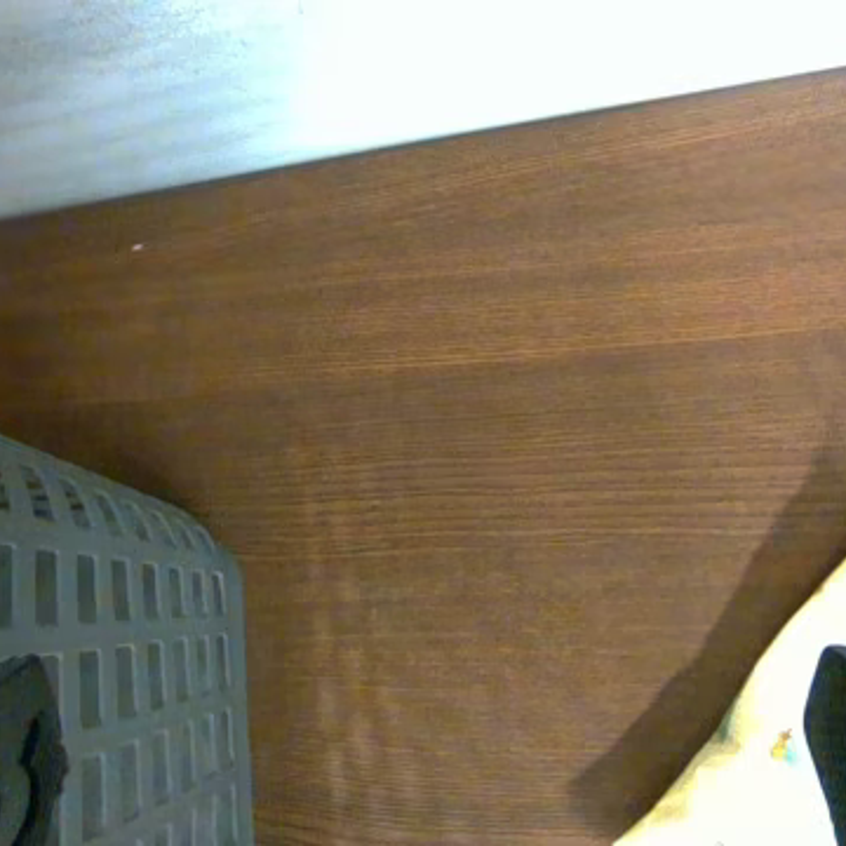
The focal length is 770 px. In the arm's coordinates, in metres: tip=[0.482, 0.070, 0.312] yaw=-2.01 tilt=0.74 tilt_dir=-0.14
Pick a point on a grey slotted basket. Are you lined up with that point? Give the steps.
Grey slotted basket: at (45, 562)
Spot straight below the gripper: (593, 635)
Error right in the picture ≈ -0.195 m
Error up in the picture ≈ 0.028 m
Picture right, in the arm's axes = (cos(yaw), sin(yaw)) = (cos(-2.01), sin(-2.01)) = (-0.425, -0.905)
Picture up, in the arm's axes = (-sin(yaw), cos(yaw)) = (0.905, -0.425)
Move = error right × picture right + error up × picture up = -0.195 × (-0.425, -0.905) + 0.028 × (0.905, -0.425) = (0.108, 0.165) m
Goal = tip + move = (0.482, 0.070) + (0.108, 0.165) = (0.590, 0.235) m
Distance to move = √(0.108² + 0.165²) = 0.197 m
Lined up (within 0.02 m)? 0.197 ≥ 0.02, so no
